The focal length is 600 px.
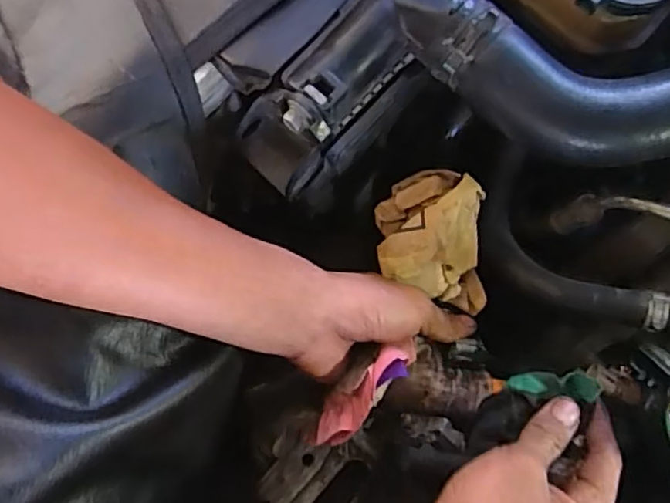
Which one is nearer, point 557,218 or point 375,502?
point 557,218

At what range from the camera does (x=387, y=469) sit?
1.635 feet

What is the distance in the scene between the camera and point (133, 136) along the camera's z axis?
0.34 metres

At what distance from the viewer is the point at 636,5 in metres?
0.34

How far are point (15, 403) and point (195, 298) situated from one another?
0.322ft

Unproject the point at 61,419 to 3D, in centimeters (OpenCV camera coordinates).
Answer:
(-13.4, 8.2, 29.5)

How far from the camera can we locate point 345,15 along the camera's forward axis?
358 mm

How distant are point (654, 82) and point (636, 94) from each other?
1.4 cm

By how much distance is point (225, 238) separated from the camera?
0.32 m

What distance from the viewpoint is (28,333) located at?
30.9 centimetres

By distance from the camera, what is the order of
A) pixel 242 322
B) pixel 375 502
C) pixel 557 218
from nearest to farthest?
pixel 242 322, pixel 557 218, pixel 375 502

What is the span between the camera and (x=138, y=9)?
34.6 cm

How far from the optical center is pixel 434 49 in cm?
34.4

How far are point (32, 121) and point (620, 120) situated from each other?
30.2 centimetres

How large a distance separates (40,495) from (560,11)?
15.20 inches

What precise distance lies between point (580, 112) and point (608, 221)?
110mm

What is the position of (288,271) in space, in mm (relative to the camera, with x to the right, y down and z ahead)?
(-27, 11, 346)

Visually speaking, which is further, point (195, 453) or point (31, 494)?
point (195, 453)

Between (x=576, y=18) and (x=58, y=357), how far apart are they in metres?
0.35

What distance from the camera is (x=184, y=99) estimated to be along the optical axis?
1.150 ft

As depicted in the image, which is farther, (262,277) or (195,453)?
(195,453)

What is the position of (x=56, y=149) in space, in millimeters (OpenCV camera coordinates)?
(-124, -45, 267)

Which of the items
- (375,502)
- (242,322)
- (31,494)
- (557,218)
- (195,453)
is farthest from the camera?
(375,502)
